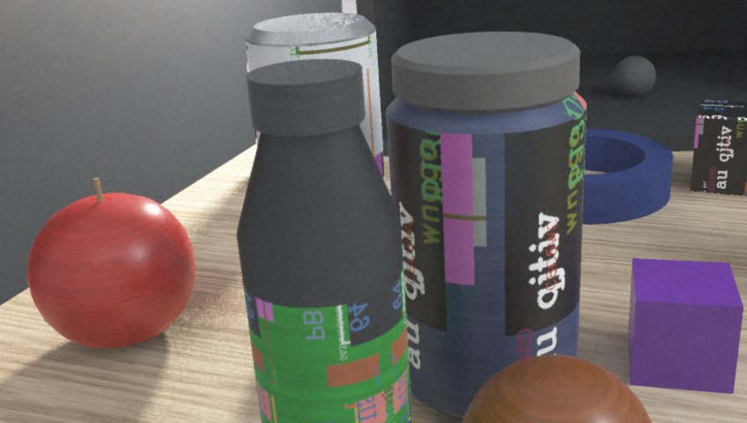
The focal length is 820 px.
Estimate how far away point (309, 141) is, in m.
0.207
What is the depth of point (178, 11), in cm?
91.7
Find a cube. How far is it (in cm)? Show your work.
Position in the image: (684, 325)
Edge pixels: (681, 388), (689, 261)
Size in pixels = sqrt((689 - 681)**2 + (388 - 261)**2) = 127 px
Actual size ~ 5.0 cm
Distance = focal length * actual size / size in pixels = 820 * 5.0 / 127 = 32.3 cm
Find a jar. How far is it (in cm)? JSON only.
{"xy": [486, 204], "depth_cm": 26.1}
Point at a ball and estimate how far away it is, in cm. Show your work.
Position in the image: (634, 77)
Edge pixels: (619, 92), (649, 61)
Size in pixels = sqrt((649 - 619)**2 + (92 - 61)**2) = 43 px
Actual size ~ 3.2 cm
Distance = focal length * actual size / size in pixels = 820 * 3.2 / 43 = 61.0 cm
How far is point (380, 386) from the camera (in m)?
0.228
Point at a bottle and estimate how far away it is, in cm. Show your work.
Position in the image: (321, 254)
Edge pixels: (239, 248), (400, 238)
Size in pixels = sqrt((400 - 239)**2 + (248 - 238)**2) = 161 px
Actual size ~ 4.3 cm
Distance = focal length * actual size / size in pixels = 820 * 4.3 / 161 = 21.9 cm
